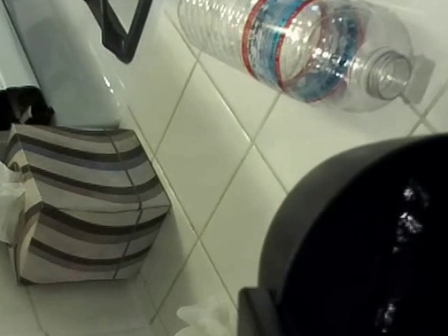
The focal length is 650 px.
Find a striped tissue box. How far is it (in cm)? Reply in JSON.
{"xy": [97, 204], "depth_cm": 58.3}
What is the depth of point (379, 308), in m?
0.213
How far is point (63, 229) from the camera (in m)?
0.583
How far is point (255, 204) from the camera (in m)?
0.516
